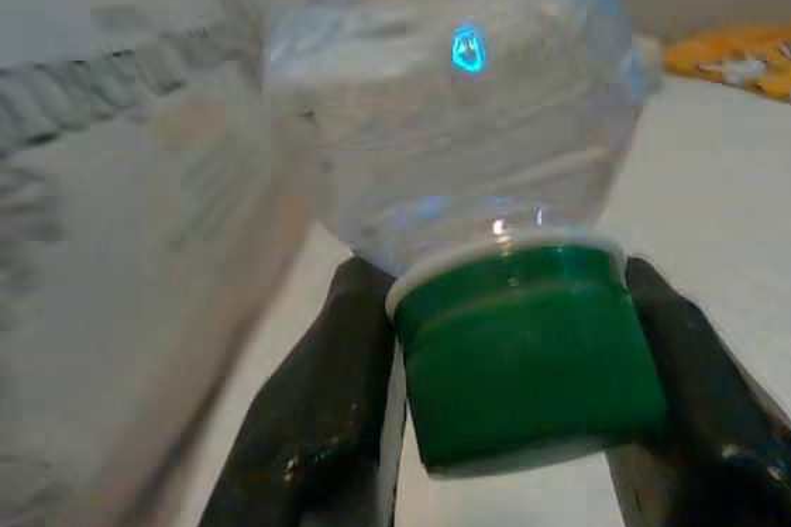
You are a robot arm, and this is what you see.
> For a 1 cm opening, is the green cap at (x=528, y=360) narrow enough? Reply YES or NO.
NO
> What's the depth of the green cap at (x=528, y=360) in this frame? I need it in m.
0.061 m
